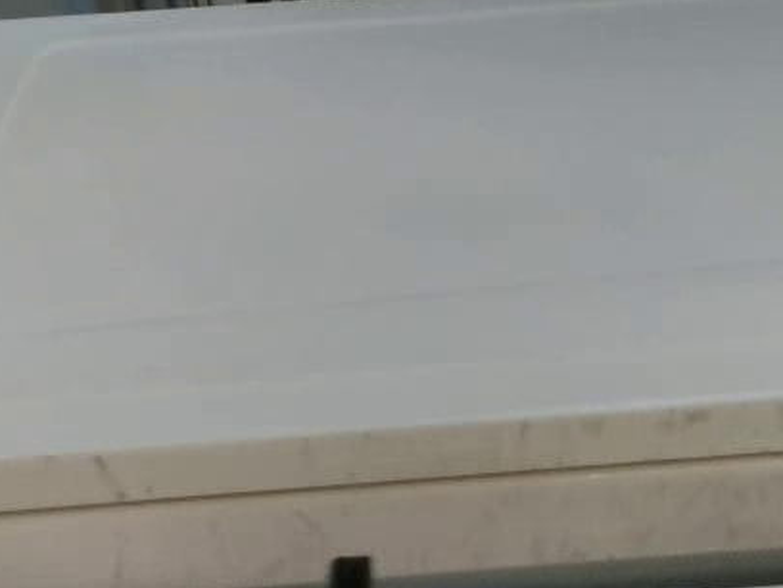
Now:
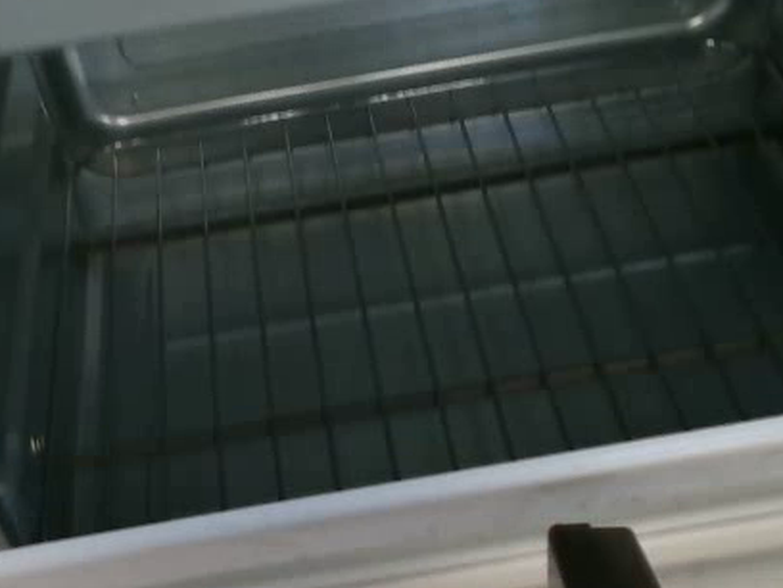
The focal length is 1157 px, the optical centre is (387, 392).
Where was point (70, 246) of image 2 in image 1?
hidden
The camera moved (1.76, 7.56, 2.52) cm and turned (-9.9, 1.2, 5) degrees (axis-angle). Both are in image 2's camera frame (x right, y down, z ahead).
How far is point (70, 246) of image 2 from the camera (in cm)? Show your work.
Same point in image 1: hidden, so can't triangulate
Depth ≈ 57.7 cm
